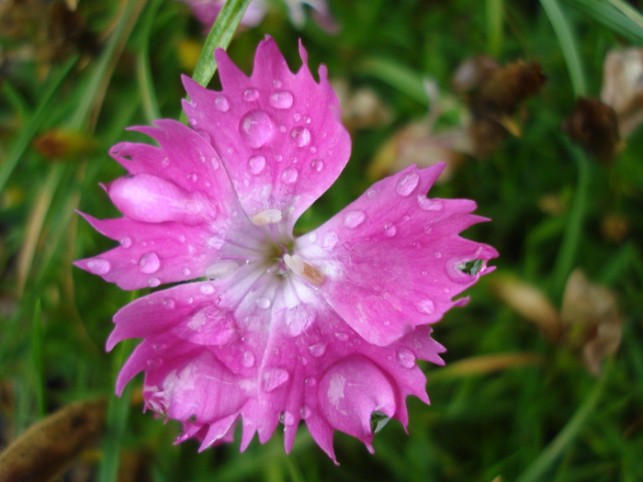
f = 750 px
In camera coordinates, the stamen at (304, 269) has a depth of 7.0 centimetres.
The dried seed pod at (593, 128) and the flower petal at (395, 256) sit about 2.8 centimetres from each other.
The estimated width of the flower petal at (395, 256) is 1.6 centimetres.
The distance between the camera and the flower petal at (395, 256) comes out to 6.7 centimetres.
